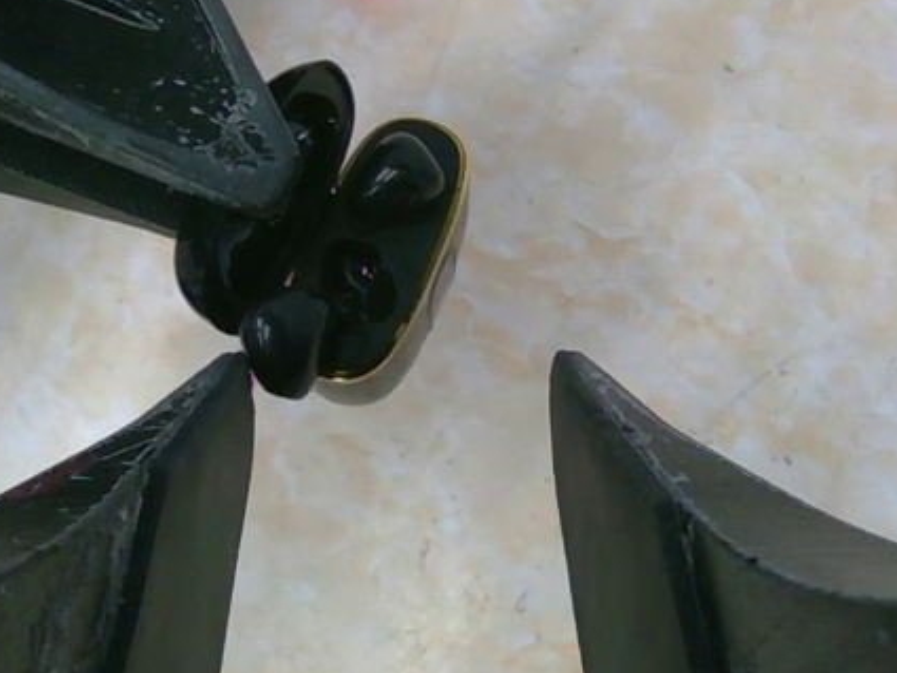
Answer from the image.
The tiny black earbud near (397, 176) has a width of 17 mm.
